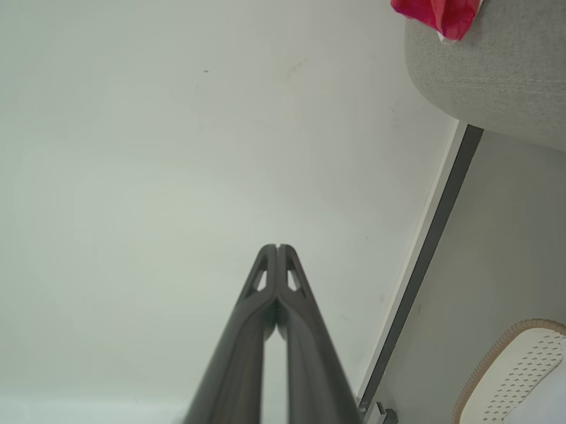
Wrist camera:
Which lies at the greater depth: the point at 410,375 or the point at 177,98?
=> The point at 410,375 is more distant.
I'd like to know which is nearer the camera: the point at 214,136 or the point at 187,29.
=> The closer one is the point at 187,29.
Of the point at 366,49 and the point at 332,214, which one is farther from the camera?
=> It's the point at 332,214.
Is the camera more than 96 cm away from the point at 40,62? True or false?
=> false
